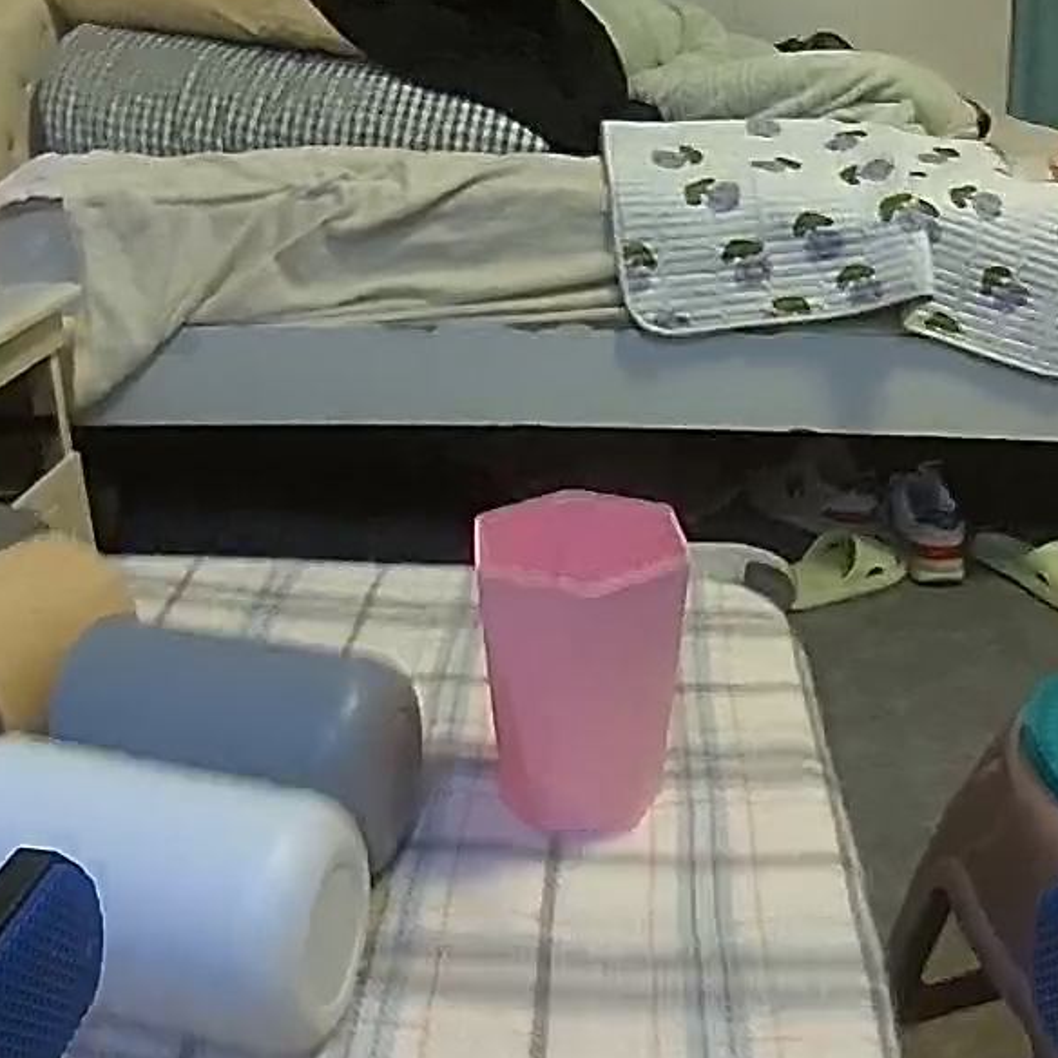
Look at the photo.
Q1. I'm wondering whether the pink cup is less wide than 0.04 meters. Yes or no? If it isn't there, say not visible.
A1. No

